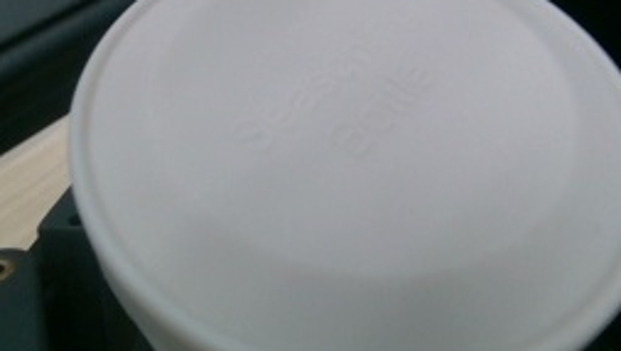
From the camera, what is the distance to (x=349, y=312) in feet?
0.199

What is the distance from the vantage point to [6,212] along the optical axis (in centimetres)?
42.7

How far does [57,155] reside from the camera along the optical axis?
0.460 metres

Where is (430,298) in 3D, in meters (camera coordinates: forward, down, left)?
(0.062, 0.014, -0.013)

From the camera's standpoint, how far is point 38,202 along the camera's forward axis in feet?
1.424

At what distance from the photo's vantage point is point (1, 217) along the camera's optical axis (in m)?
0.424

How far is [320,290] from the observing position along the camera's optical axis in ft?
0.203

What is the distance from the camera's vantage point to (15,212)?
0.428 metres

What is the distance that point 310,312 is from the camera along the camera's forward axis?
0.198 feet

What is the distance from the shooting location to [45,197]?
43.7 centimetres
